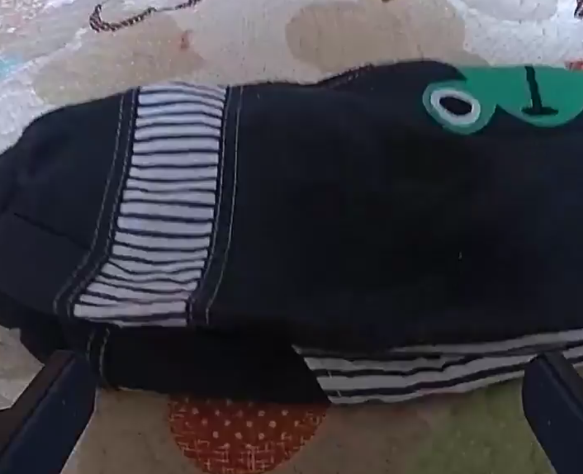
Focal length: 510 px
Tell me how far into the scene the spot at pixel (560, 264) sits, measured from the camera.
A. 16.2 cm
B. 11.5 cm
A
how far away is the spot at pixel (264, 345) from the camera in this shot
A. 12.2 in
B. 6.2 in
B
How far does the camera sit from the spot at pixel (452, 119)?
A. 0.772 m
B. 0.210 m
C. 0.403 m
B
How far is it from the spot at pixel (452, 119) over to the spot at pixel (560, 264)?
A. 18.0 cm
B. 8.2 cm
B
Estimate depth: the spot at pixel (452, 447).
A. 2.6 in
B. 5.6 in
B
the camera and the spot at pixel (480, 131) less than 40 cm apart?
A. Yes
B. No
A
